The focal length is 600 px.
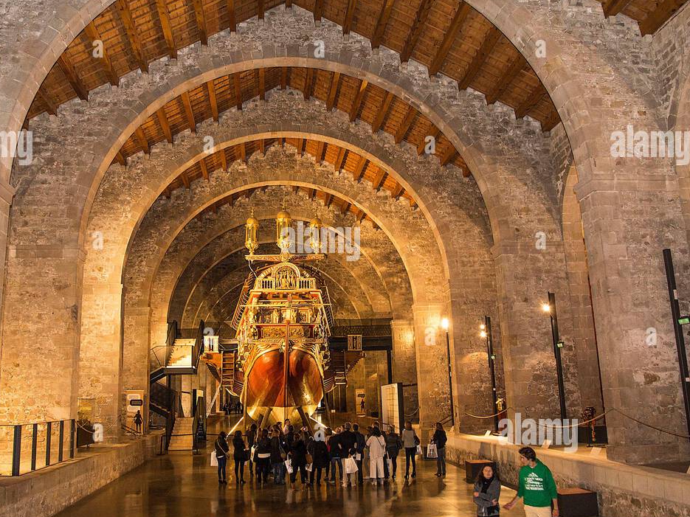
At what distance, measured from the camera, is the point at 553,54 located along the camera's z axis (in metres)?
9.82

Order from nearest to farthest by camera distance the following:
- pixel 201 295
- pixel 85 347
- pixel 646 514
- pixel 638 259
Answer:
pixel 646 514 → pixel 638 259 → pixel 85 347 → pixel 201 295

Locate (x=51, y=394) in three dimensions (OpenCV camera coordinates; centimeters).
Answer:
(-593, 276, 1182)

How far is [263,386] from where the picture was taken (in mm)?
20839

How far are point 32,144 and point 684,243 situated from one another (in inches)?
502

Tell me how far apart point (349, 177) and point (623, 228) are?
12.8 metres

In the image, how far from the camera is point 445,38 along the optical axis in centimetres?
1287

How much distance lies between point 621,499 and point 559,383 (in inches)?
176

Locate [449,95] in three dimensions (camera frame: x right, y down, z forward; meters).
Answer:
(2.40, -3.78, 14.19)

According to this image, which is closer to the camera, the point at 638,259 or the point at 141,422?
the point at 638,259

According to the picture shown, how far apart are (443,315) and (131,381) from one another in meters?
10.2

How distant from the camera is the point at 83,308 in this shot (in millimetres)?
15653

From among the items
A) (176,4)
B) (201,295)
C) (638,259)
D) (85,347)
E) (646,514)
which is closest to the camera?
(646,514)

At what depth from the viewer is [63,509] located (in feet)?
30.7

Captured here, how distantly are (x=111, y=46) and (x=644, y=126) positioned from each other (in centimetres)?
1016

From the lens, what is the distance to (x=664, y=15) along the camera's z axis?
9.64m

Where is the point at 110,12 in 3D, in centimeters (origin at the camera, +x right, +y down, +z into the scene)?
(-452, -473, 1152)

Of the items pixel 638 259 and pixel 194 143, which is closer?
pixel 638 259

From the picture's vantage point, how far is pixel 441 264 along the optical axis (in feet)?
66.1

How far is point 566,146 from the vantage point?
43.7 ft

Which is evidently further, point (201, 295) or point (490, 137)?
point (201, 295)

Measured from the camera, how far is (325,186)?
21.0 metres

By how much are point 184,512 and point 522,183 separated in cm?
977
